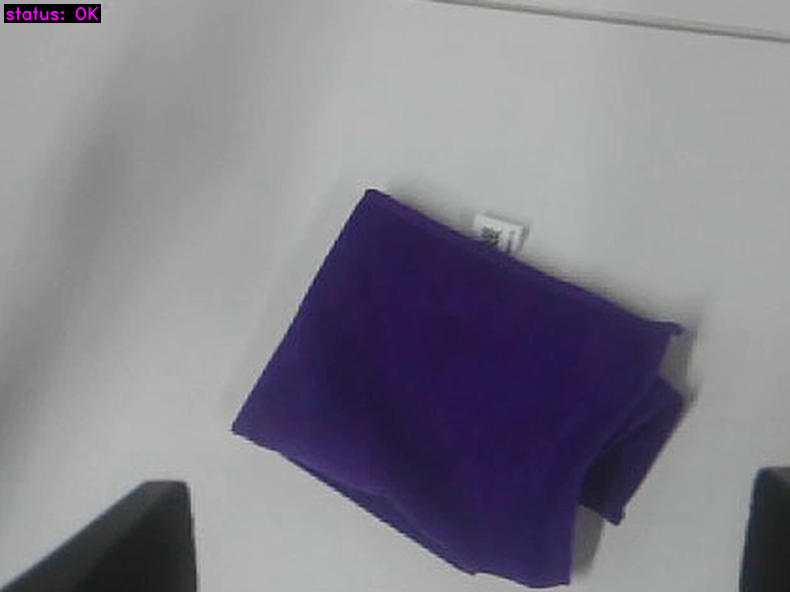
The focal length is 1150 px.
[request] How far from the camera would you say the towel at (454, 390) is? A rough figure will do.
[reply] 0.47 m
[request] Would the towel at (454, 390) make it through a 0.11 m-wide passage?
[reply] no
